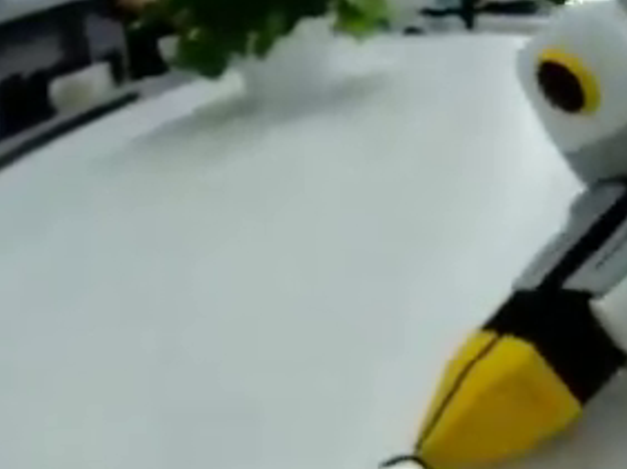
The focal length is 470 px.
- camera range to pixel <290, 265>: 10.9 inches
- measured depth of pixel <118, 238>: 14.2 inches
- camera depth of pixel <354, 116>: 22.1 inches
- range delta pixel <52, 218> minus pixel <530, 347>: 13.4 inches
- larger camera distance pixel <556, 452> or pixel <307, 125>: pixel <307, 125>
